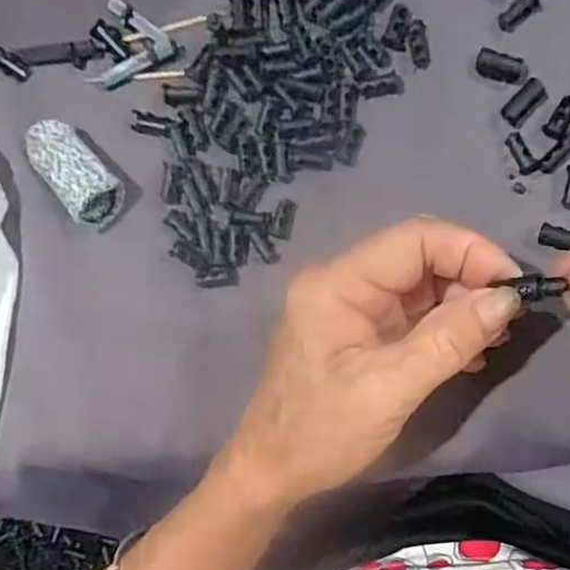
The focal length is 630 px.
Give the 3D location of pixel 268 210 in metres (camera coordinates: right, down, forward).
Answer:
(-0.004, -0.029, 0.290)

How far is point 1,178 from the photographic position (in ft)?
1.047

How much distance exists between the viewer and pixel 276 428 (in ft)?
0.702

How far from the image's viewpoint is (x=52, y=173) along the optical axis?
30.2 centimetres

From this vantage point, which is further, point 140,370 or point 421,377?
point 140,370

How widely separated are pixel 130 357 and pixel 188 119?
0.108m

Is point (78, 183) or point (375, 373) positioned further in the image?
point (78, 183)

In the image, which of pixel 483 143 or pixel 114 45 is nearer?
pixel 483 143

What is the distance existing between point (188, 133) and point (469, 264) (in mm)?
143

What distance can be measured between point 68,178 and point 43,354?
0.266 ft

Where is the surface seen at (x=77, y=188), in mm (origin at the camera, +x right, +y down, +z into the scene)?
(-84, -36, 296)

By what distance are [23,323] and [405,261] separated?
0.191m

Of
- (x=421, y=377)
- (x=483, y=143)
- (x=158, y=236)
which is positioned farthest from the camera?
(x=158, y=236)

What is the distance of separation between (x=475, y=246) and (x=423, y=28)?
11.2 cm

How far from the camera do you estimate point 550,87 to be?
10.55 inches

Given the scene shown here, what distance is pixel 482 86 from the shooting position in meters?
0.273

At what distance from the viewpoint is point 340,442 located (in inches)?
8.03

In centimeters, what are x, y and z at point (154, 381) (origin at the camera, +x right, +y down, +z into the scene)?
(-5.8, 4.7, 30.0)

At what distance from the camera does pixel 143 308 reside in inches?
11.92

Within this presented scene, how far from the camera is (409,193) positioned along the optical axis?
11.01 inches

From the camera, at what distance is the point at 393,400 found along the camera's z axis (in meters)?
0.201

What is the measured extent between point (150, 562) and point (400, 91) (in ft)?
0.721

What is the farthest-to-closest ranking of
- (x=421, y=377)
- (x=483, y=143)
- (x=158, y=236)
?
(x=158, y=236), (x=483, y=143), (x=421, y=377)
